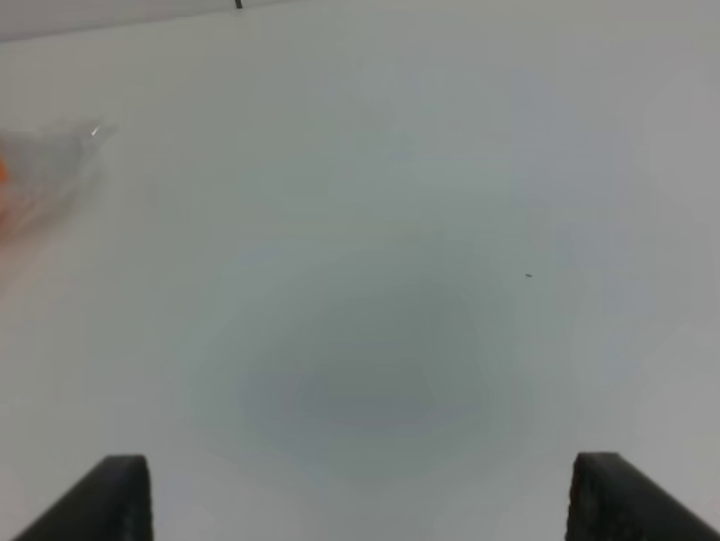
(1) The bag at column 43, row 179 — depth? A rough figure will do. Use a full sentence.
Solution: The camera's distance to the bag at column 43, row 179 comes out to 0.56m.
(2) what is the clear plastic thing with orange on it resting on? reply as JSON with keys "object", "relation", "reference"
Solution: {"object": "clear plastic item with orange", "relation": "on", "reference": "pale grey-white surface"}
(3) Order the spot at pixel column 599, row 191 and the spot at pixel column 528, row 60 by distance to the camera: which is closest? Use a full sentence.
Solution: Of the spot at pixel column 599, row 191 and the spot at pixel column 528, row 60, the lower depth value goes to the spot at pixel column 599, row 191.
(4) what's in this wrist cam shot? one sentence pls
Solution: A mostly bare, pale grey-white surface with two dark gripper fingers at the bottom corners, a clear plastic item with some orange partly in view at the left edge, and a tiny dark speck on the right side.
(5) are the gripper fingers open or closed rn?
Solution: open, nothing between them
